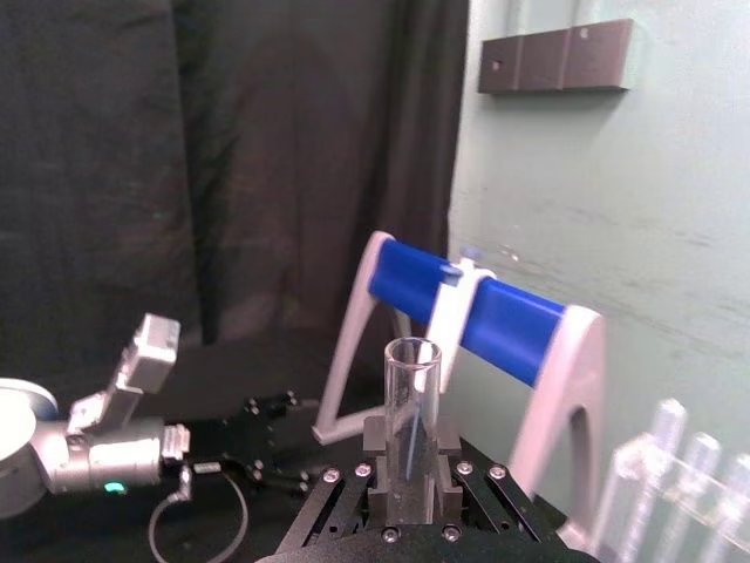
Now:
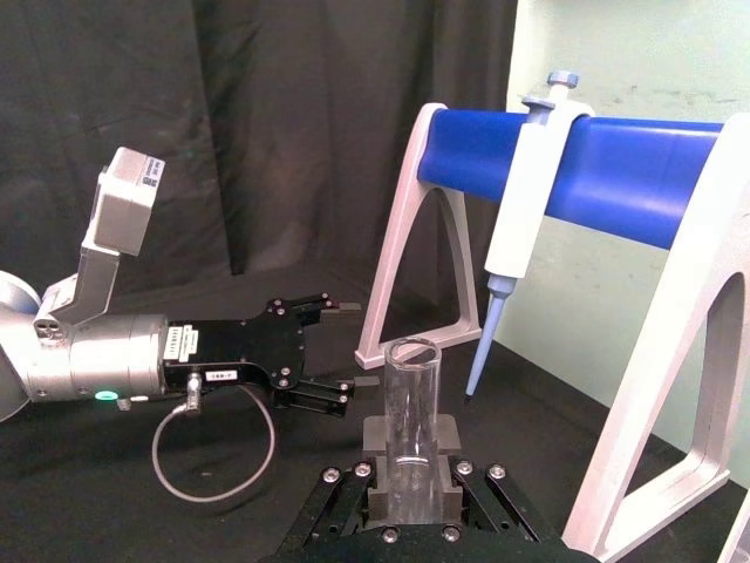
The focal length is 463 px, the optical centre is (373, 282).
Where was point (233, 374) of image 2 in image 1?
[216, 465]
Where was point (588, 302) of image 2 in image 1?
hidden
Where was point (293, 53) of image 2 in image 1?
[267, 157]
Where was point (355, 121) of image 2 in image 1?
[320, 212]
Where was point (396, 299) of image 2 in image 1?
[351, 373]
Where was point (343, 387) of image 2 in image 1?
[304, 476]
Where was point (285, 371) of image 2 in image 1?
[258, 464]
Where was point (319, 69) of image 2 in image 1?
[289, 170]
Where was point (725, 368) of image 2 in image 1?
[585, 463]
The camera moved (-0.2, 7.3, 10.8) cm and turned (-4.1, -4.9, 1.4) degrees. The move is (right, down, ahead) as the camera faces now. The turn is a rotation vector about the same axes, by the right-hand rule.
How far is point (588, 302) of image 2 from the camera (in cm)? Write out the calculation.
In image 1: hidden, so can't triangulate
Depth by eye ≈ 78.8 cm
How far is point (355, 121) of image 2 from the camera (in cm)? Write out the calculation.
In image 1: (320, 212)
Lens distortion: small
With the camera's turn undone = (320, 212) rotated by (4.1, 4.9, -1.4) degrees = (357, 179)
Shift in y = 179 - 121 = 58 px
Pixels from centre = 179 - 282 = -103 px
Depth = (focal length * move down - pixels from centre * move ahead) / shift = (463 * 7.3 - (-103) * 10.8) / 58 = (3379.9 - (-1112.4)) / 58 = 4492.3 / 58 = 77.5 cm
